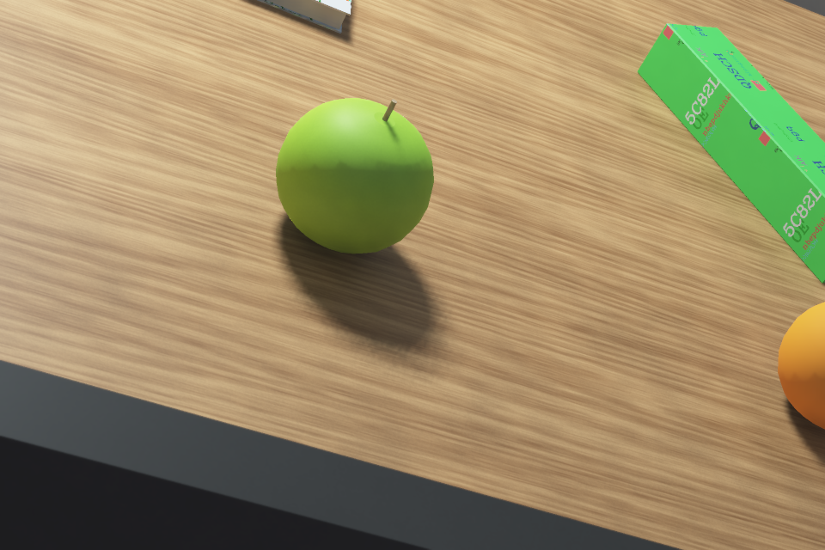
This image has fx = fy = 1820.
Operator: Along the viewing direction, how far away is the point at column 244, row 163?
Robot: Somewhere near 82.8 centimetres.
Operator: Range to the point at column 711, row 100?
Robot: Approximately 103.9 centimetres.
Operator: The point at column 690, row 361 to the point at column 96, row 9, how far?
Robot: Looks like 33.0 centimetres.
